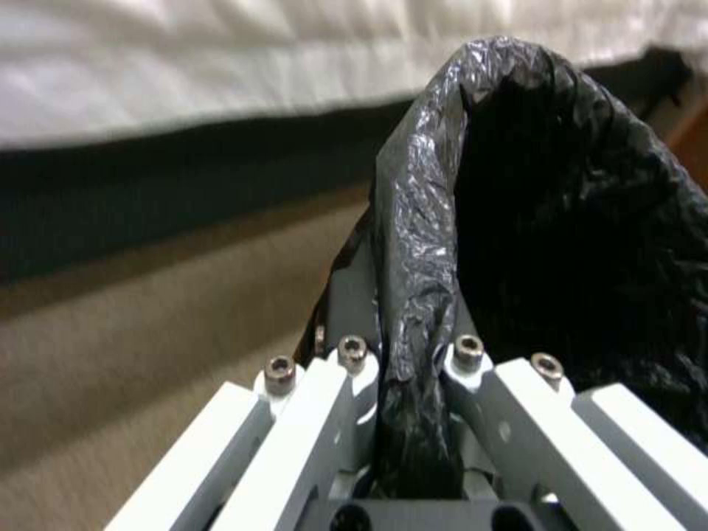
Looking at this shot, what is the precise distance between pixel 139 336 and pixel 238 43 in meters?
0.384

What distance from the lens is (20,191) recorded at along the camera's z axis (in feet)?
0.737

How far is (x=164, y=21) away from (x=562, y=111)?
0.622ft

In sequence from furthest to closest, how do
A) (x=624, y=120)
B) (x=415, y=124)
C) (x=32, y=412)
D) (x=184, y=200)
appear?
1. (x=32, y=412)
2. (x=184, y=200)
3. (x=624, y=120)
4. (x=415, y=124)

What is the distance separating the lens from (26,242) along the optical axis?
0.246m

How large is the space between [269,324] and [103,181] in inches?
12.07

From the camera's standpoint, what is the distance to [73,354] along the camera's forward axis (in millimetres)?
430

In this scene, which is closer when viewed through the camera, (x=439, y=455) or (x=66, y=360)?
(x=439, y=455)

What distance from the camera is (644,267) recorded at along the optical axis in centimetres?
19.9

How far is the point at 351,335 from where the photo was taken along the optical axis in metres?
0.098

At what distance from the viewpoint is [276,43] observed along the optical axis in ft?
0.663

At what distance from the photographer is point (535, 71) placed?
6.18 inches

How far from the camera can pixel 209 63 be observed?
191 mm

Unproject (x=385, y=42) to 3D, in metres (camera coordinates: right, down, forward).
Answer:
(0.022, -0.112, 0.248)

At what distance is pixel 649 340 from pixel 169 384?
474 millimetres

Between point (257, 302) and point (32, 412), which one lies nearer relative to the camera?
point (32, 412)

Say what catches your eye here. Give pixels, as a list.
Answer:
- black bag (420, 220)

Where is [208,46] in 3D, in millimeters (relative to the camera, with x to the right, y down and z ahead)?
(-74, -82, 184)
